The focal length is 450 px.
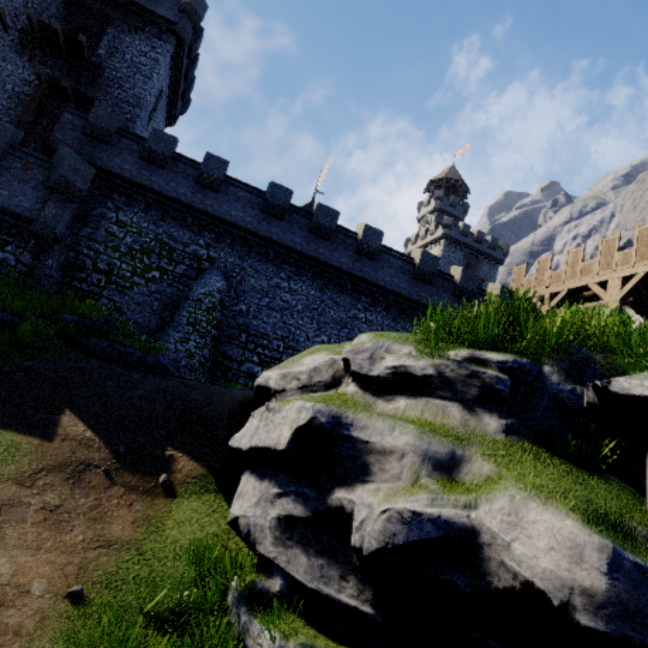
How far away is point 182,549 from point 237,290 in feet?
55.2

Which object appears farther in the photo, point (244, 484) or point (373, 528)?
point (244, 484)

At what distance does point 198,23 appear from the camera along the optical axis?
2733 cm

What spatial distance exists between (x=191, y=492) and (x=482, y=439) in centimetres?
730

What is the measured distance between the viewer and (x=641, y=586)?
15.9ft

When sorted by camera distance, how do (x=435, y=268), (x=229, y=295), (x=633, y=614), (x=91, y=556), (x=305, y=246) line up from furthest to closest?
1. (x=435, y=268)
2. (x=305, y=246)
3. (x=229, y=295)
4. (x=91, y=556)
5. (x=633, y=614)

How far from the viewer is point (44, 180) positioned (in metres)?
18.3

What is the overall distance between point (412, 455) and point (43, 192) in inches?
759

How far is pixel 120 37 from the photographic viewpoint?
83.3 feet

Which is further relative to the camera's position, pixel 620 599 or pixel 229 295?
pixel 229 295

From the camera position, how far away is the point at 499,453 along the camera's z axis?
6402 mm

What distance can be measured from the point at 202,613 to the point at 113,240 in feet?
63.4

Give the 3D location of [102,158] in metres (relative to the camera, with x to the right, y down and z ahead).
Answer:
(-11.43, -8.50, 21.96)

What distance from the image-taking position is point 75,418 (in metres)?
11.4

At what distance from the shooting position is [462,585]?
5.64 m

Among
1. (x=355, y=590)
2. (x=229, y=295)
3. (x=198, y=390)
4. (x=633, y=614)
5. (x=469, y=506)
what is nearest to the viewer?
(x=633, y=614)

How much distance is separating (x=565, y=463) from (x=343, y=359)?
12.0 ft

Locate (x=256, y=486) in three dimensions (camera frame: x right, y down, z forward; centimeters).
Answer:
(-127, 295, 826)

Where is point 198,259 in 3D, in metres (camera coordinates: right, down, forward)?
(-6.84, -3.52, 23.72)

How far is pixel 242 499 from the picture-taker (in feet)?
27.6

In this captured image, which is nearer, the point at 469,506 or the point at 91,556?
the point at 469,506

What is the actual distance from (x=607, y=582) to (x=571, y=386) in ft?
9.65

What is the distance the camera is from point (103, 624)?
20.5 ft
